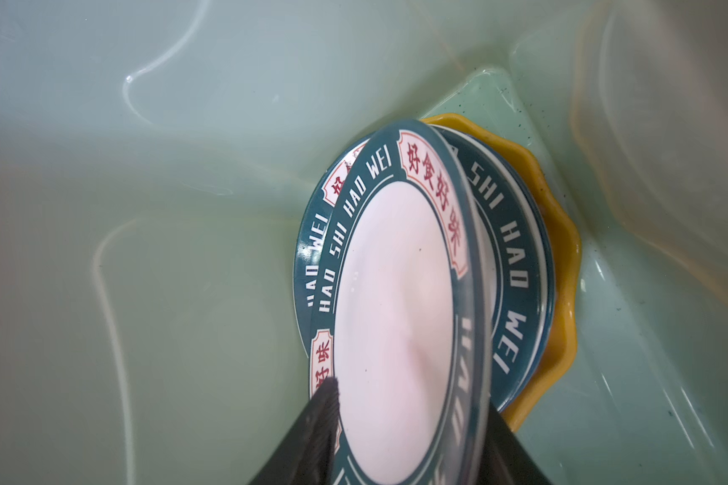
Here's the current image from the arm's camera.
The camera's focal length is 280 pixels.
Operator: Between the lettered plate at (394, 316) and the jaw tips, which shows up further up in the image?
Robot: the lettered plate at (394, 316)
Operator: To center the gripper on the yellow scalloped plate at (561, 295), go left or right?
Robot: right
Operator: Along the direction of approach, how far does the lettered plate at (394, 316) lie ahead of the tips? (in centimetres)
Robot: 4.6 cm
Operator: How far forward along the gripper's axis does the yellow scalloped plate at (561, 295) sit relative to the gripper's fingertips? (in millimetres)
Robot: 48 mm
